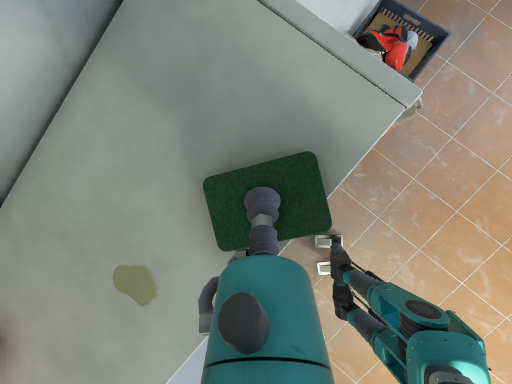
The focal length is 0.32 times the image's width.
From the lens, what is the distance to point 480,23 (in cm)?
115.1

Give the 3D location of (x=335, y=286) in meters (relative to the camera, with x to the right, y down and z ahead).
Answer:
(0.444, 0.528, 1.014)

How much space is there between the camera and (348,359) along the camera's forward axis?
1361 mm

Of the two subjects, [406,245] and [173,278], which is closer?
[173,278]

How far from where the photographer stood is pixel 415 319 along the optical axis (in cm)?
51.4

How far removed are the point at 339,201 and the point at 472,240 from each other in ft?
2.919

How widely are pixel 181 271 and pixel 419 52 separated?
1599 mm

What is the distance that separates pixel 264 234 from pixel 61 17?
27.2cm

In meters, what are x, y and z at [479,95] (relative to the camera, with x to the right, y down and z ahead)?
(1.441, -0.622, 1.170)

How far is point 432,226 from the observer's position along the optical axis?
4.079ft

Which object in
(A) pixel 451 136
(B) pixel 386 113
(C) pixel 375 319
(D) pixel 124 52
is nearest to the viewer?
(B) pixel 386 113

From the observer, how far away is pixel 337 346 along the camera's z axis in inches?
53.82

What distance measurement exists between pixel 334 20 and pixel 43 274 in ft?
3.770

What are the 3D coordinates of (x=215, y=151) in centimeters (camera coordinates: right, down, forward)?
(-4.0, -4.0, 18.0)

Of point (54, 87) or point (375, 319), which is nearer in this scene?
point (54, 87)

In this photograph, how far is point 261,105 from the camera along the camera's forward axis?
6.78 inches

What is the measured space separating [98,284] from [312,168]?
0.859 feet

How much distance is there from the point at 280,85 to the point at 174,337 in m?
0.281

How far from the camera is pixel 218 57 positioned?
0.175 m

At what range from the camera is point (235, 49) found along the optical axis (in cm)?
17.3

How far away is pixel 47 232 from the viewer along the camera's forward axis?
0.692 feet

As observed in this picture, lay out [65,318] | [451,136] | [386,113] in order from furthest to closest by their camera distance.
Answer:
[451,136], [65,318], [386,113]
